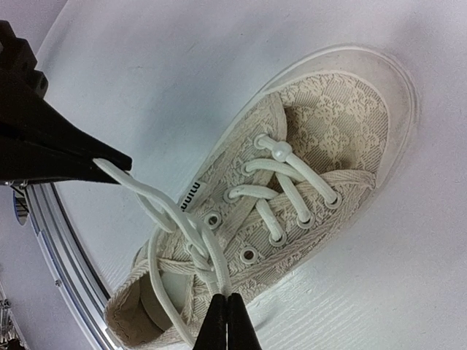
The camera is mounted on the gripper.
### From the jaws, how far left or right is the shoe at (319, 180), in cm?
3.9 cm to the right to line up with the shoe.

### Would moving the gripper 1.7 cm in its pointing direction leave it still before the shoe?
Yep.

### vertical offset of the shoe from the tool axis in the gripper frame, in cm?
3.7 cm up relative to the gripper axis.

